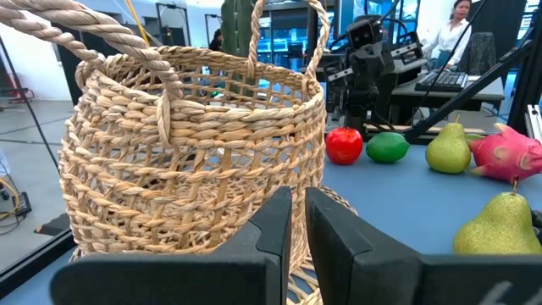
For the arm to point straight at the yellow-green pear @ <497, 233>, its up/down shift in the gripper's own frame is 0.113 m down.
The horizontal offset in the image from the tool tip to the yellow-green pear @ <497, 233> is 0.217 m right.
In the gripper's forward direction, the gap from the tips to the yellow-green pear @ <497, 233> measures 0.136 m.
